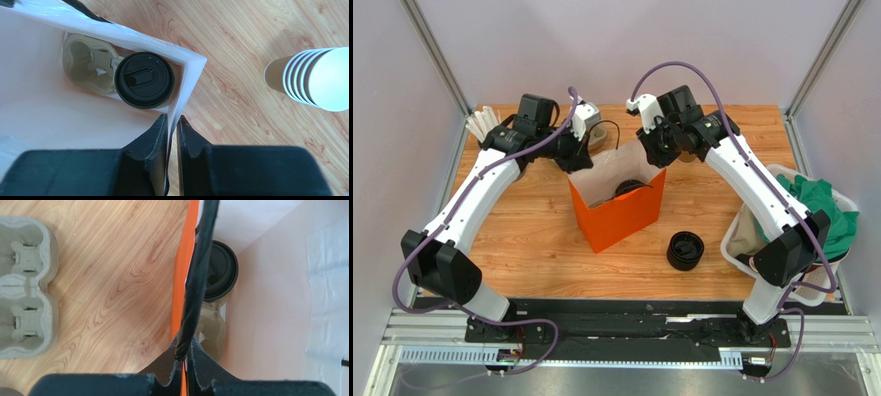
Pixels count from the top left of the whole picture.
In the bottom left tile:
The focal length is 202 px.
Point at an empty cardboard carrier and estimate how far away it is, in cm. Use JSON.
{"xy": [20, 288], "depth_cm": 29.7}
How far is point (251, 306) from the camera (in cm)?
30.8
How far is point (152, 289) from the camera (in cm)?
38.9
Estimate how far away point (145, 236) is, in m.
0.391
